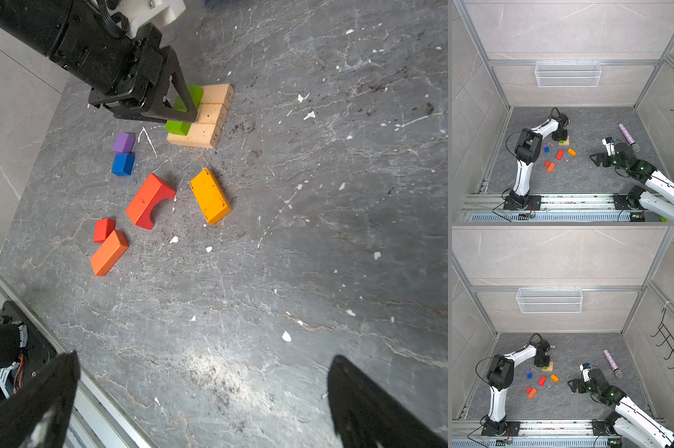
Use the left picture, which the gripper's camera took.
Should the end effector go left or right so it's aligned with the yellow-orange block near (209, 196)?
right

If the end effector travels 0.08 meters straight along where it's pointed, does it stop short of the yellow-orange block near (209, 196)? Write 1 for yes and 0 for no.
1

